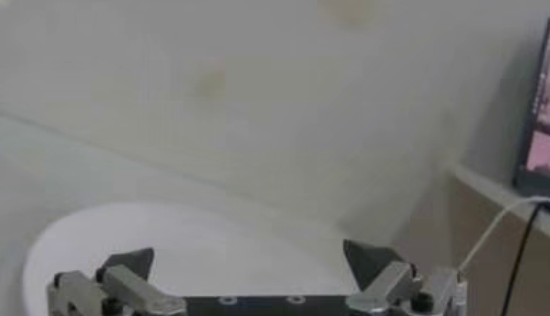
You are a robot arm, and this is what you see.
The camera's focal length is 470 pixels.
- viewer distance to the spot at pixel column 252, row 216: 26.1 in
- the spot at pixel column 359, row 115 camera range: 29.0 in
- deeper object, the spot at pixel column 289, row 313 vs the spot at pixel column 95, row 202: the spot at pixel column 95, row 202
